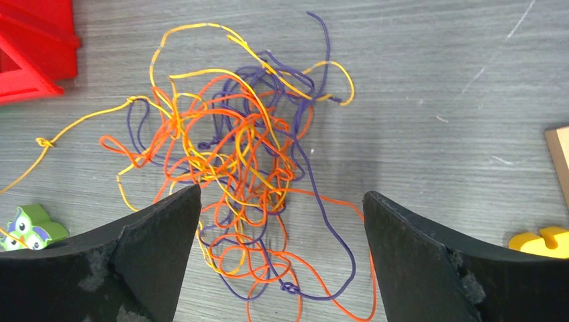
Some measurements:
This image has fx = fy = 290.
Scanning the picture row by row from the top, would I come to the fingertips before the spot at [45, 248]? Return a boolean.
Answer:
True.
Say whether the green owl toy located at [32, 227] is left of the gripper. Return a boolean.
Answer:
True
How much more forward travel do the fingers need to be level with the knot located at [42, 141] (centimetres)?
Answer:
About 12.6 centimetres.
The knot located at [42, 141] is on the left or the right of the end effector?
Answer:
Left.
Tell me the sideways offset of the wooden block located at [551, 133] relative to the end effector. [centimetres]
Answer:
Right 17.2 centimetres.
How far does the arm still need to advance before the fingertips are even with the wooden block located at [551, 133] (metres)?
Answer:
About 0.049 metres.
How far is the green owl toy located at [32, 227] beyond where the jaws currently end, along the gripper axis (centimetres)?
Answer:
About 4.7 centimetres.
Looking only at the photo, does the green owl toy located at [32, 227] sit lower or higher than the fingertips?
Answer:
Lower.
